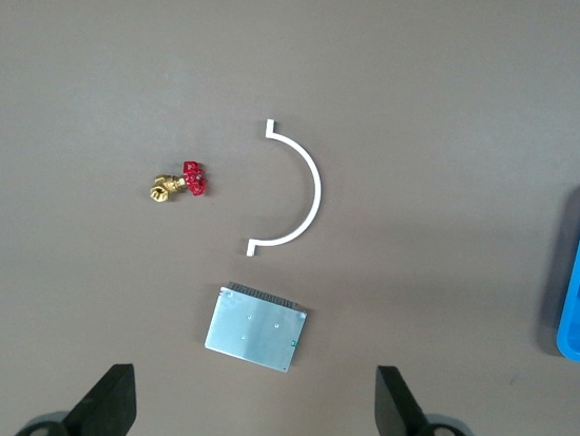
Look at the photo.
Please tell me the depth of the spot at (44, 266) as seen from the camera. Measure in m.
0.626 metres.
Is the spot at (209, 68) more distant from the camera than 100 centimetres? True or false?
False.
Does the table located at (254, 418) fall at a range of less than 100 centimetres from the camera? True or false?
True.
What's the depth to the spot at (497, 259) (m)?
0.614 metres.
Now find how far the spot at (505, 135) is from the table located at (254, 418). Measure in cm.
57.8 centimetres.
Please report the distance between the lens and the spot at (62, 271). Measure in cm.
62.7 centimetres.
